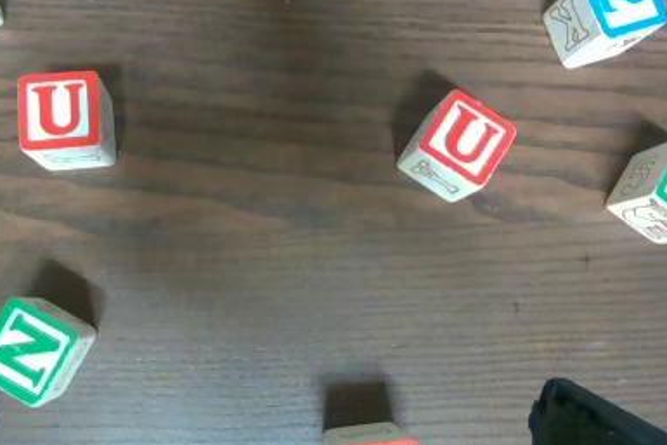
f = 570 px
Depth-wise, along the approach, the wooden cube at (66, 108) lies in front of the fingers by 13.6 centimeters.
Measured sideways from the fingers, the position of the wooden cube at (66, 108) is 7.1 centimeters left.
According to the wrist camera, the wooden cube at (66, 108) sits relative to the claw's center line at 1.5 centimeters up.
